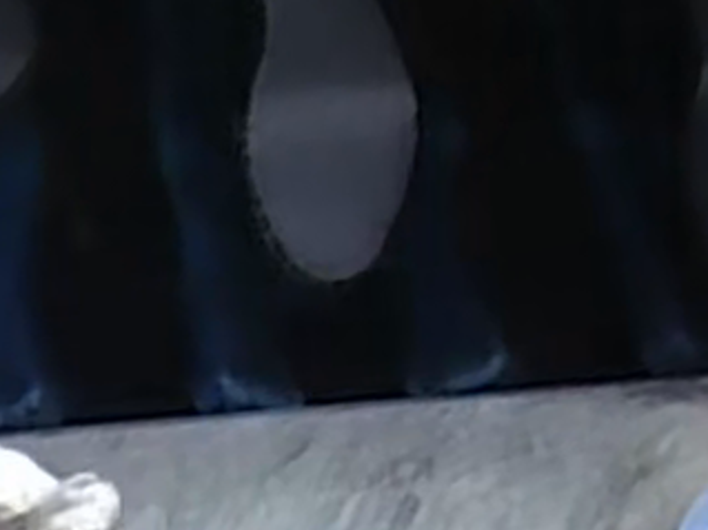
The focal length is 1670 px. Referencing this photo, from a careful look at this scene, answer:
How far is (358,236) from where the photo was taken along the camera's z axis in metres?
0.739

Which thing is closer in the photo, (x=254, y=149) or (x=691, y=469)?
(x=691, y=469)

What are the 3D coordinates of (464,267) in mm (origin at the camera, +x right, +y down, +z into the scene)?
(48, 1, 735)

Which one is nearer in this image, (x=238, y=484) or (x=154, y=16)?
(x=238, y=484)

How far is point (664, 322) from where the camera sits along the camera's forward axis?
0.750 meters

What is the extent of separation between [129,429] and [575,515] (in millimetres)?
166

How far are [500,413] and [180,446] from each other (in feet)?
0.405

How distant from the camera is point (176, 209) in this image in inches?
29.45

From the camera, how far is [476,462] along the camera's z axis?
2.061 feet

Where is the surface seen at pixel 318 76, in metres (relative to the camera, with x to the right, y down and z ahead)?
(-0.016, -0.084, 0.744)

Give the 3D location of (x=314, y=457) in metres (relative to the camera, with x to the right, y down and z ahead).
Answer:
(-0.015, 0.071, 0.618)

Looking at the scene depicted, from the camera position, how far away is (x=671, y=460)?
0.636 metres

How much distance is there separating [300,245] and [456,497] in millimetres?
162

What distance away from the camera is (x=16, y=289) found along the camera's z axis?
0.678 metres

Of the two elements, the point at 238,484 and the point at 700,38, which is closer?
the point at 238,484

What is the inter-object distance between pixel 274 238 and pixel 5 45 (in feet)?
0.479

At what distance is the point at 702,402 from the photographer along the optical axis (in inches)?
25.82

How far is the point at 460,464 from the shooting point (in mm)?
627

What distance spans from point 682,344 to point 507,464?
14.6 centimetres

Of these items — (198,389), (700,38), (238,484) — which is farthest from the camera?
(700,38)

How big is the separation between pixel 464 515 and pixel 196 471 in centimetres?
9.8

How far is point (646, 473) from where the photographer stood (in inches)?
24.93

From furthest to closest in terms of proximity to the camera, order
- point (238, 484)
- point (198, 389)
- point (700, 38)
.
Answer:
point (700, 38) → point (198, 389) → point (238, 484)
